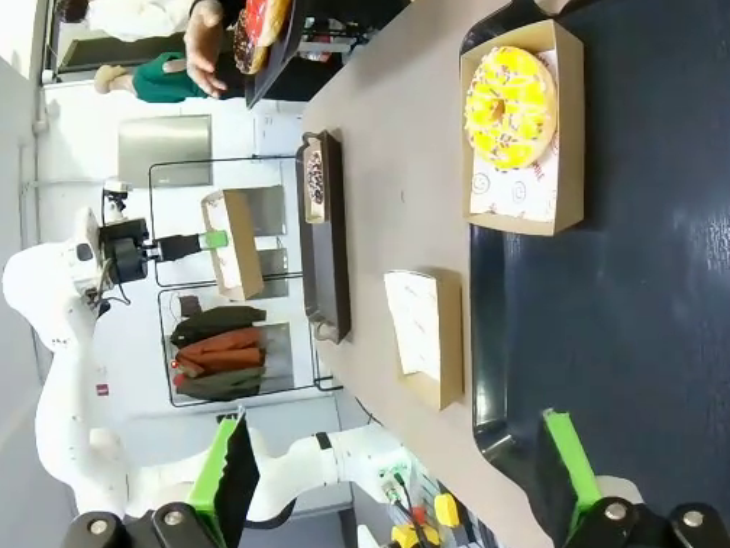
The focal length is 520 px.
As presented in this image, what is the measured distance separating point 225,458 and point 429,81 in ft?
1.728

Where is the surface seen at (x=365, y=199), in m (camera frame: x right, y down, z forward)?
(0.001, -0.115, 0.803)

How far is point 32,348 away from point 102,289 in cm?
368.7

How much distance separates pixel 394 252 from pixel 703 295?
0.482m

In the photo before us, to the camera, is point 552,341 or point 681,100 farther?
point 552,341

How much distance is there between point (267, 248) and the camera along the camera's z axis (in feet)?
14.674

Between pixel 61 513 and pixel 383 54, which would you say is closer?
pixel 383 54

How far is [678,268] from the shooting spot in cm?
26.9

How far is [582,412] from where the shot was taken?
0.359m

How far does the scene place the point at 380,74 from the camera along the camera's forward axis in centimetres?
70.5

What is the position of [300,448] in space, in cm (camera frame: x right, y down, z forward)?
(-14.0, 37.3, 107.8)

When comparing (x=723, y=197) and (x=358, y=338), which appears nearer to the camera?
(x=723, y=197)

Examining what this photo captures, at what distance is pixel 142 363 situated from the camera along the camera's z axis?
13.574 feet

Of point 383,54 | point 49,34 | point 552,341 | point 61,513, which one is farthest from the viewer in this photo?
point 49,34

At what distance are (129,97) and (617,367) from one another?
4650 mm

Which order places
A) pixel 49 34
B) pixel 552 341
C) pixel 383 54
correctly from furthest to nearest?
pixel 49 34
pixel 383 54
pixel 552 341

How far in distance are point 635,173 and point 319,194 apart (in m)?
0.678

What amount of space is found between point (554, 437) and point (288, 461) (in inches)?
40.18

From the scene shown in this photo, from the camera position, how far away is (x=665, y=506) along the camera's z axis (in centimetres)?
27.8

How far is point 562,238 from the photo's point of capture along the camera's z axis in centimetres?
36.9

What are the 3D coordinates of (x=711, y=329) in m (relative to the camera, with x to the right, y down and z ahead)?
(0.193, 0.031, 0.247)

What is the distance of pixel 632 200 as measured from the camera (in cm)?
30.0

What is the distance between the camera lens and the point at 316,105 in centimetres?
104.3
